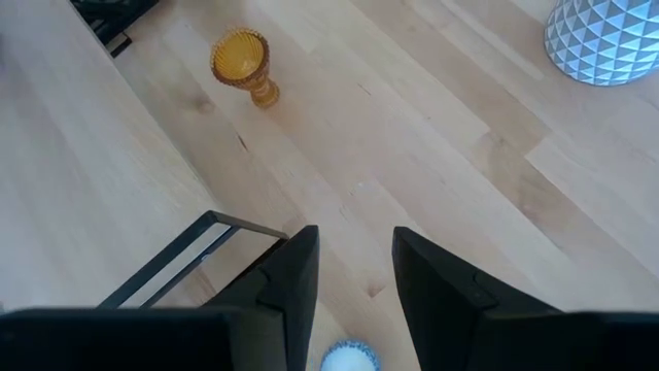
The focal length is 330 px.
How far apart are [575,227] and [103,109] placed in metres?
0.491

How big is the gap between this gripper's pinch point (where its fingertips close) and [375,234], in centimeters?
28.5

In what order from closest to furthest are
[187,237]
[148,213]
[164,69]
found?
1. [187,237]
2. [148,213]
3. [164,69]

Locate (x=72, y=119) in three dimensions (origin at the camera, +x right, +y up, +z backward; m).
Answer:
(-0.242, 0.062, -0.314)

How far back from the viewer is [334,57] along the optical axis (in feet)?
1.472

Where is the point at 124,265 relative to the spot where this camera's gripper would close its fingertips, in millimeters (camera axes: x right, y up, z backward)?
(-176, -47, -161)

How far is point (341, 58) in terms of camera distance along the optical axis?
0.447 meters

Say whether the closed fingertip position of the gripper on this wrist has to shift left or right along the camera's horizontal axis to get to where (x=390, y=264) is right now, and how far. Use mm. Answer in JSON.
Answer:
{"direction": "right", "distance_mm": 61}

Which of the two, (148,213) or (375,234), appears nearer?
(148,213)

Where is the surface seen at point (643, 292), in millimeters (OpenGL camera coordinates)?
(316, -108, -332)

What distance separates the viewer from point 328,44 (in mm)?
454

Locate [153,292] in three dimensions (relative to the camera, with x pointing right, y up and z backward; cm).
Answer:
(-13.8, -8.5, -26.3)

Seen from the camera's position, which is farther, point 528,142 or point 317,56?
point 317,56

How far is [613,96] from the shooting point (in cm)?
37.8

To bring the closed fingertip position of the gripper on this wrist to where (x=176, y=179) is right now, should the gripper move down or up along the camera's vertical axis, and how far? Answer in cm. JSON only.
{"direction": "up", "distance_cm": 2.2}

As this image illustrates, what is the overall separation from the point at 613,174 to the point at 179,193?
17.41 inches

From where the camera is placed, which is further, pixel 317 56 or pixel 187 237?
pixel 317 56

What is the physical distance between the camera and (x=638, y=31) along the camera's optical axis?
29.9 cm

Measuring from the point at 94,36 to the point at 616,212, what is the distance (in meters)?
0.573

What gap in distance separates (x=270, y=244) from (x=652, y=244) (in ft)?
1.338

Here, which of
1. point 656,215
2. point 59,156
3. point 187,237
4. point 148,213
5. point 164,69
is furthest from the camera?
point 164,69

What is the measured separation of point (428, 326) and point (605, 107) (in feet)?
1.429

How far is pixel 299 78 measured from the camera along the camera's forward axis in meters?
0.450

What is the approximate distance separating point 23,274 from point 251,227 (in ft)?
0.649

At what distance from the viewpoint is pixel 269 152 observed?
17.06 inches

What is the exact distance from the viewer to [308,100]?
17.35 inches

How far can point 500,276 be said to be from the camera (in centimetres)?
35.7
